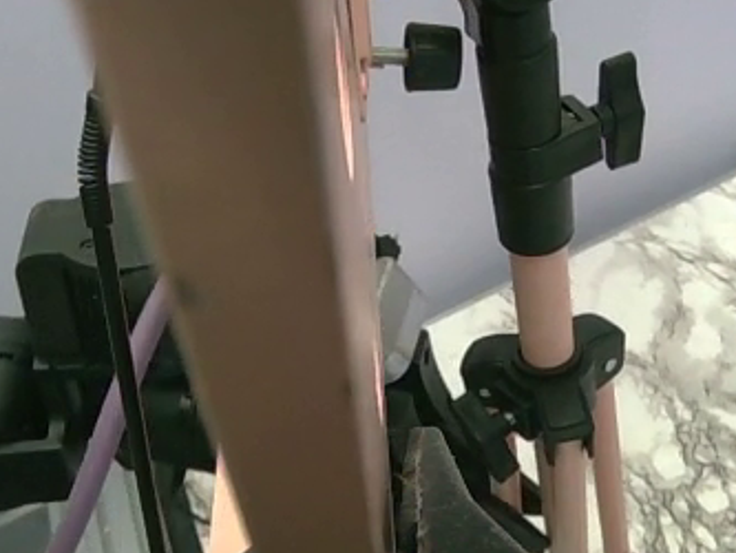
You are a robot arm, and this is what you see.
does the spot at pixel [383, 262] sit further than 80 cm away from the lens No
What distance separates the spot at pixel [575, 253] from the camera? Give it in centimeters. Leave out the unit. 83.7
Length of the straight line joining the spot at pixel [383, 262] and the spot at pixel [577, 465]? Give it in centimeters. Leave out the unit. 17.4
